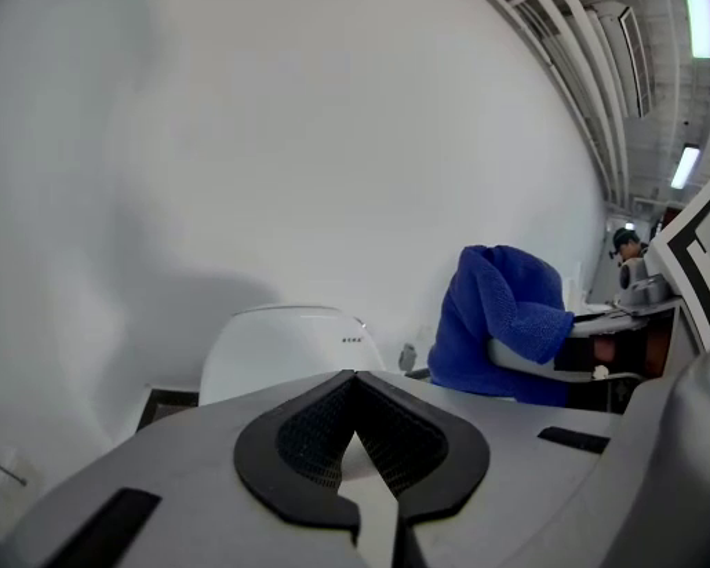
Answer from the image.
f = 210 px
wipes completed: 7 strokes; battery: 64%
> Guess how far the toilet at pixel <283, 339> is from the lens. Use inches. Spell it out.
sixteen inches
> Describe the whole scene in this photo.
A gripper with dark jaws is in the foreground, facing a plain wall with a rounded white fixture in front of it. To the right, a cloth is draped over something beside a cluttered area, where a person is visible in the background. Pipes and bright lights run along the ceiling at the upper right.
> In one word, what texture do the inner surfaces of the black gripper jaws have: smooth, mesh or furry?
Mesh
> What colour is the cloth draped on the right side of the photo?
The draped cloth is blue.
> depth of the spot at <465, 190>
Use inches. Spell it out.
thirty-four inches
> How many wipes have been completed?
7 strokes have been completed.
